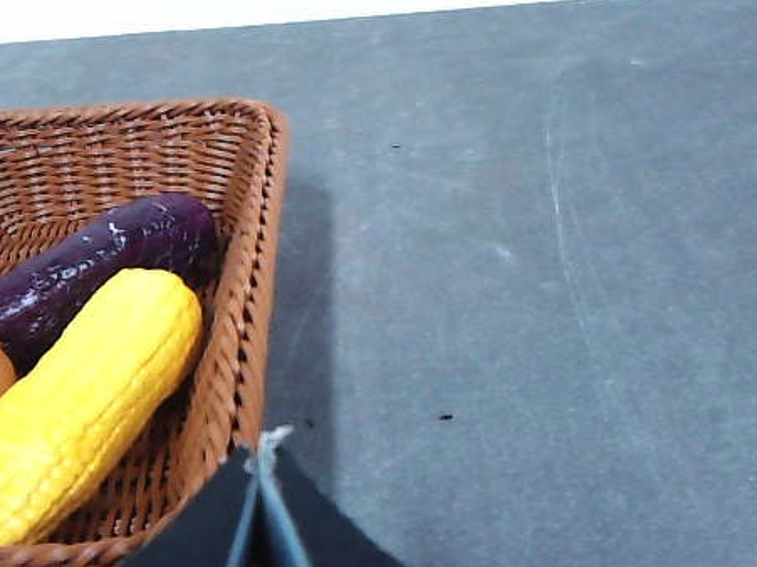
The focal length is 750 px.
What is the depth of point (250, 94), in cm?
57.2
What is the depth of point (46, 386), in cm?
24.5
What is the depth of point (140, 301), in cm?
27.8
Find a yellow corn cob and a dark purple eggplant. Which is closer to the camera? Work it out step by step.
Yellow corn cob: at (51, 438), depth: about 23.1 cm
Dark purple eggplant: at (163, 232), depth: about 33.1 cm
Compare the depths: 23.1 < 33.1
Closer: yellow corn cob
